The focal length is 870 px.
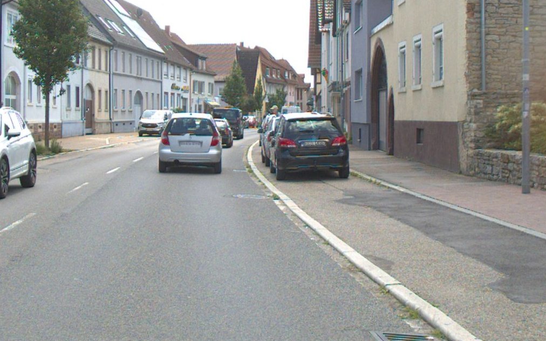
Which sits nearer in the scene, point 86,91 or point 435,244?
point 435,244

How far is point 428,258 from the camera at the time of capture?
962 cm

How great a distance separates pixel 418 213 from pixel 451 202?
4.46 feet

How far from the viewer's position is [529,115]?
1574 cm

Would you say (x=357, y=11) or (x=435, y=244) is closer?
(x=435, y=244)

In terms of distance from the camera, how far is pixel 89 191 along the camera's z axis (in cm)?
1720

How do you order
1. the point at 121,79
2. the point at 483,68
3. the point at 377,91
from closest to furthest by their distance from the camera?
the point at 483,68 < the point at 377,91 < the point at 121,79

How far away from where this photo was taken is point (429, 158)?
952 inches

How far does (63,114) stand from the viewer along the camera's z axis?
54.4 metres

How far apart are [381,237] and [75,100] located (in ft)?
160

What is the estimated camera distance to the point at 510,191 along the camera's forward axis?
16057 millimetres

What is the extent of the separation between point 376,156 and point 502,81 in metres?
8.69

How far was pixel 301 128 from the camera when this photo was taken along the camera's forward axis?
2080 centimetres

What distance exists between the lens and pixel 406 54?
2701 centimetres

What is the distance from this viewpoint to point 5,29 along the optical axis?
1590 inches

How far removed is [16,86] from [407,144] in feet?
78.5

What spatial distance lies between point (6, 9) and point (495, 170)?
28.8 meters

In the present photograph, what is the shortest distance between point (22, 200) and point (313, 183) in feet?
23.2

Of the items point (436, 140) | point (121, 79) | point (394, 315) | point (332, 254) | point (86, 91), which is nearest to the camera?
point (394, 315)

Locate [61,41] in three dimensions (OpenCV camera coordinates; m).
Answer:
(-8.89, -5.16, 36.03)

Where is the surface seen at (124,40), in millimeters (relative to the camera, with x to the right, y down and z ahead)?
(-12374, -10308, 71665)

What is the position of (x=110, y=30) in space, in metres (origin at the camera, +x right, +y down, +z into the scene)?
(-13.32, -10.93, 70.25)
